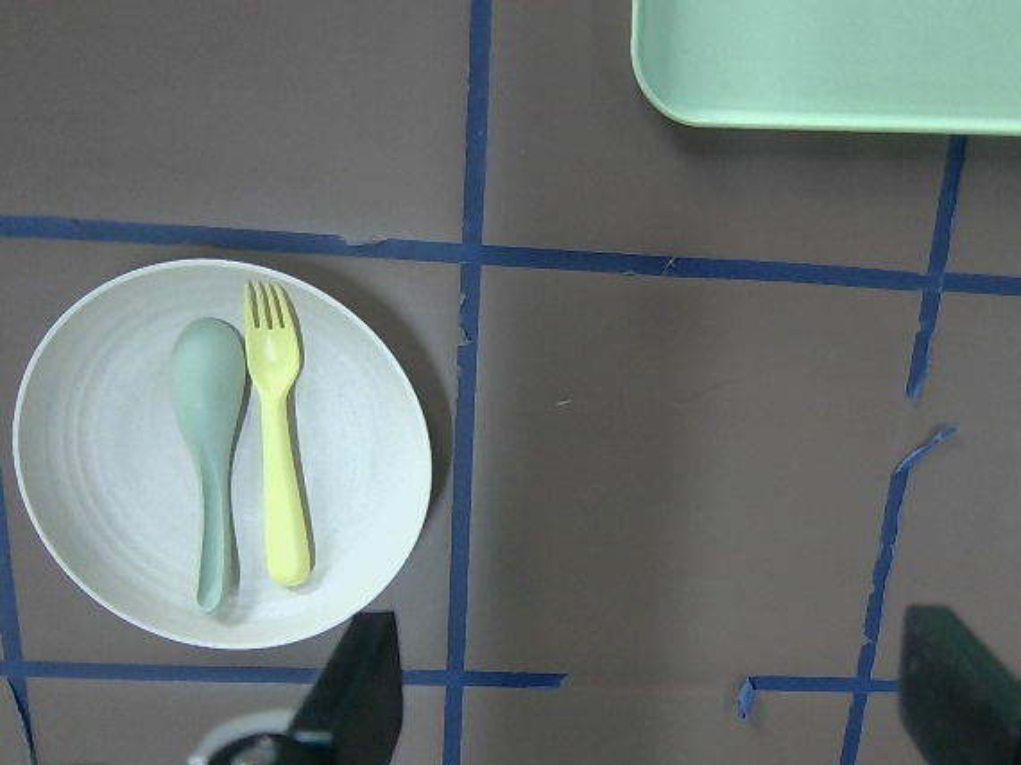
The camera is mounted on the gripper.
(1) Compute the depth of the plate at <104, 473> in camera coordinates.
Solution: About 42 cm.
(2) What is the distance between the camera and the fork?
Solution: The depth is 41 cm.
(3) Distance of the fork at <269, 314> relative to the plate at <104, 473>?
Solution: Roughly 12 cm.
